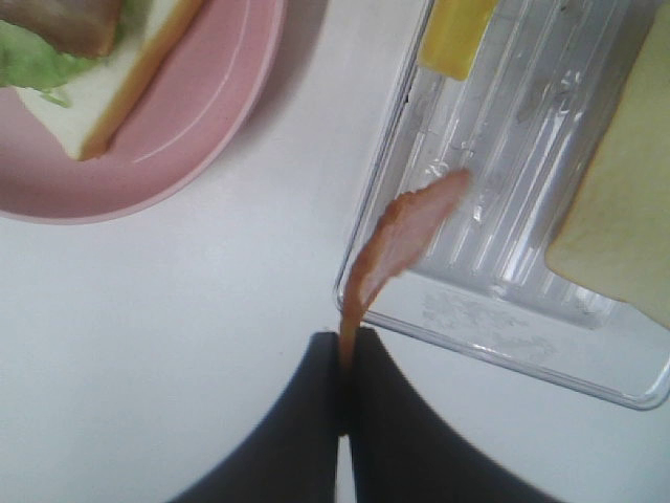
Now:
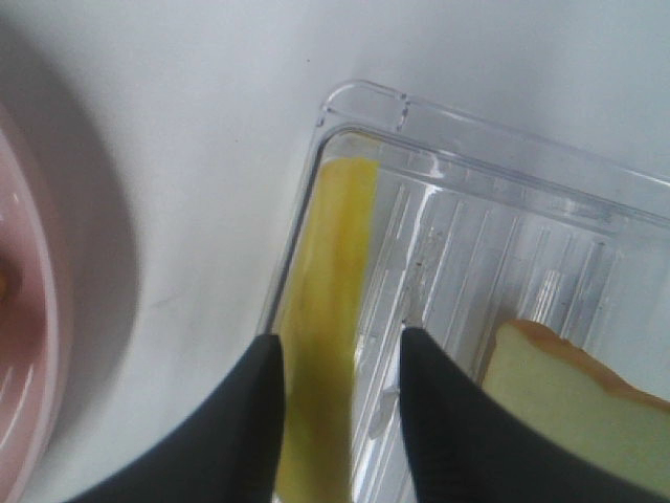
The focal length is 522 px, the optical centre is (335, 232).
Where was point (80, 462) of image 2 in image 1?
[280, 124]
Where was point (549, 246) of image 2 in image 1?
out of view
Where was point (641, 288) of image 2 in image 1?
out of view
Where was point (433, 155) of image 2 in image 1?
out of view
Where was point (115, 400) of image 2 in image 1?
[308, 73]
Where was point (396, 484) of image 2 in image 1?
[536, 172]
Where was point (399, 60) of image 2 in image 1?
out of view
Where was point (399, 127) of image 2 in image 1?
out of view
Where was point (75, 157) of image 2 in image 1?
out of view
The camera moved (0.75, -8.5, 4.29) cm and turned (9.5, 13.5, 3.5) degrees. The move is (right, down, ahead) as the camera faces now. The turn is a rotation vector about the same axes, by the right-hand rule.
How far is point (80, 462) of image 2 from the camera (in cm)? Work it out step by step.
Match in image 1: (280, 124)
Lens distortion: small
With the camera's turn undone = (280, 124) rotated by (-9.5, -13.5, -3.5) degrees = (148, 216)
Disparity in y = 216 − 462 = -246 px
Pixels from centre = 216 − 232 = -16 px
Depth = (focal length × move down − pixels from centre × move ahead) / disparity = (522 × (-8.5) − (-16) × 4.29) / (-246) = (-4437 − (-68.64)) / (-246) = -4368.36 / (-246) = 17.8 cm
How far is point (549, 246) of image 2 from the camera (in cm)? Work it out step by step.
Match in image 1: out of view, so can't triangulate
Estimated depth ≈ 19.4 cm
